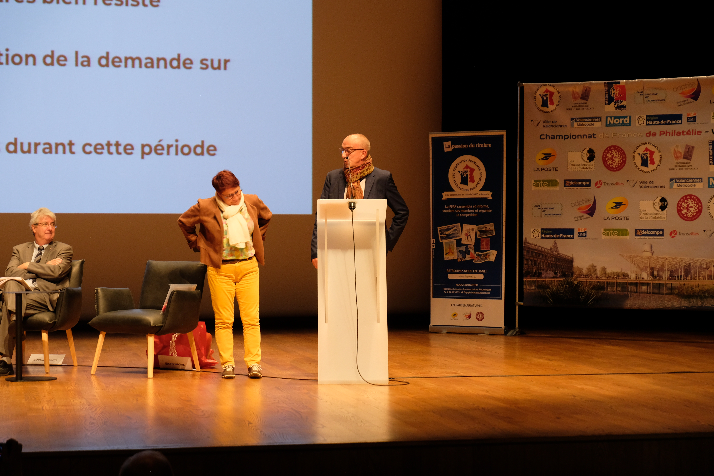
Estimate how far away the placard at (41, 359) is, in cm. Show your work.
Edges: (27, 359), (63, 359)
Actual size: about 28.4 cm
Size in the image = 63 - 27 = 36 px
Focal length: about 1470 px
Depth = focal length * actual size / size in the image = 1470 * 28.4 / 36 = 1159.7 cm
